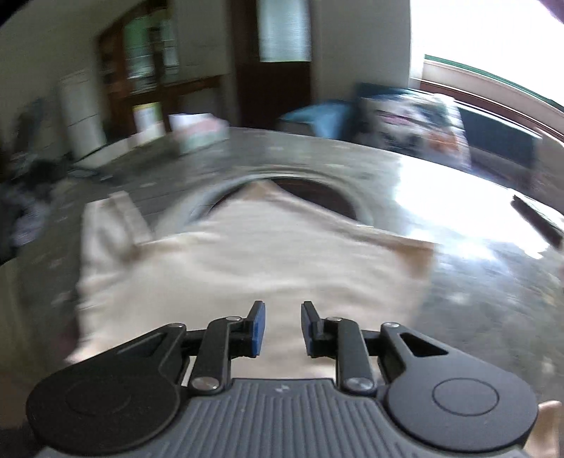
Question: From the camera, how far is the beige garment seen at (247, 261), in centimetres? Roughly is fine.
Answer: 29 centimetres, roughly.

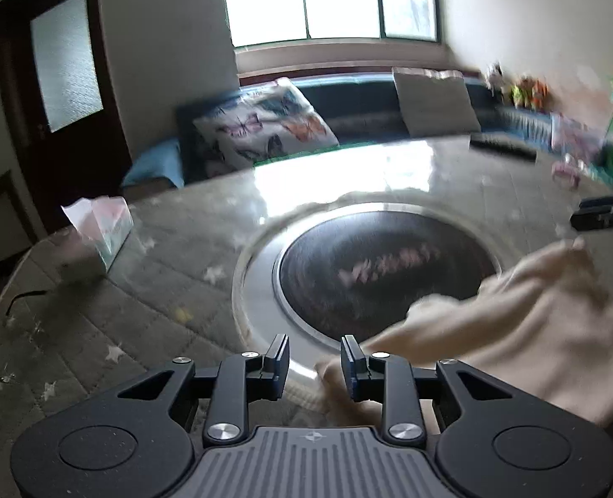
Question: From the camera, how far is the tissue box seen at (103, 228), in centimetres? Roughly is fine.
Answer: 35 centimetres, roughly.

